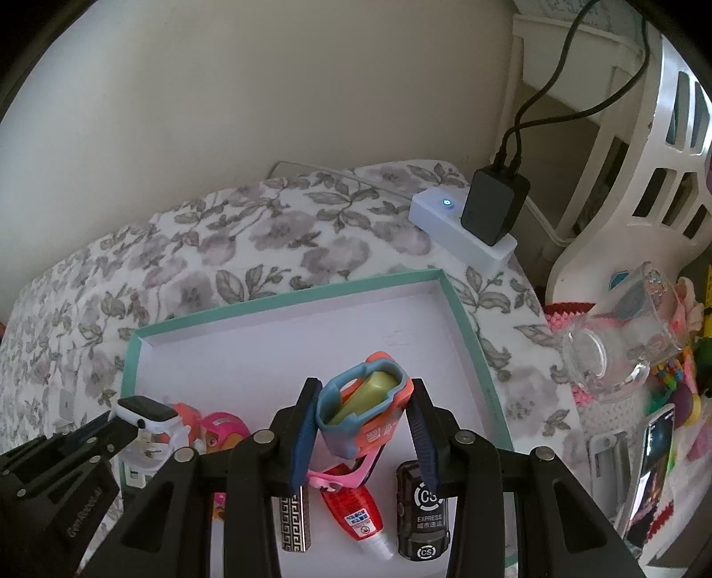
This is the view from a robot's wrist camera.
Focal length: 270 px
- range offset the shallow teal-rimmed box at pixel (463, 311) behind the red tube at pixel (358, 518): 6 cm.
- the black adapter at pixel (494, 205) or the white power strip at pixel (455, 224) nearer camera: The black adapter.
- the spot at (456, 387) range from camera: 19 cm.
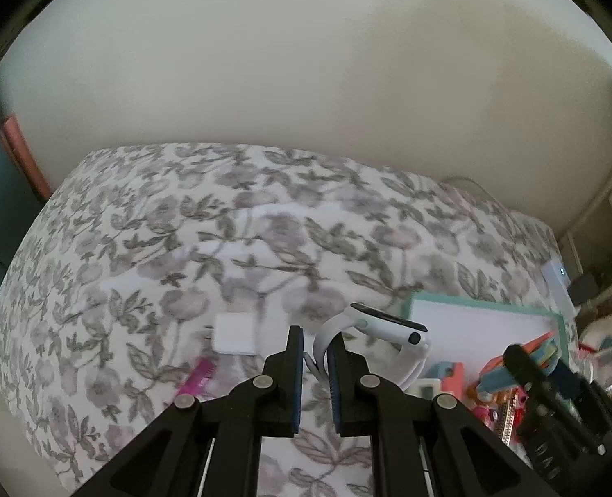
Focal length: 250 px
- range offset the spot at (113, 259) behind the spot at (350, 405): 24 cm.
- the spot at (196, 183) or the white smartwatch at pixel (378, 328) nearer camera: The white smartwatch at pixel (378, 328).
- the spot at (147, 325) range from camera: 25 cm.
